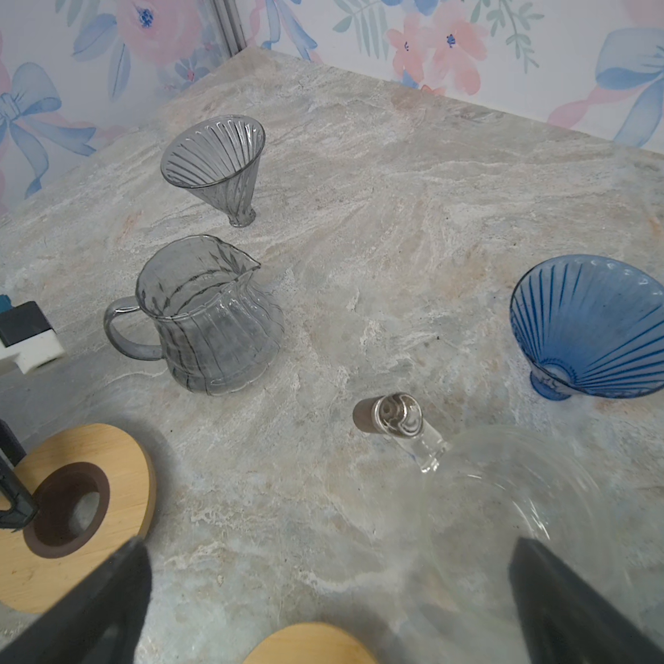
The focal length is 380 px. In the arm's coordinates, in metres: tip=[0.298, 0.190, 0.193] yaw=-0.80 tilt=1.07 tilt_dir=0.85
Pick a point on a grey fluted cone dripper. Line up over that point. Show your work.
Grey fluted cone dripper: pixel (210, 160)
Where the gripper would land: (368, 595)
Error right in the image ~ -0.144 m
Error up in the image ~ 0.377 m
Image right, in the arm's axes = (cos(yaw), sin(yaw)) = (cos(-0.80), sin(-0.80)) = (0.697, -0.717)
Image up, in the arm's axes = (-sin(yaw), cos(yaw)) = (0.717, 0.697)
Move = error right * image right + error up * image up = -0.144 * (0.697, -0.717) + 0.377 * (0.717, 0.697) = (0.170, 0.366) m
Target = tip + move = (0.298, 0.190) + (0.170, 0.366) = (0.468, 0.556) m
Distance to move = sqrt(0.170**2 + 0.366**2) = 0.404 m
Already lined up (within 0.02 m)? 0.404 >= 0.02, so no
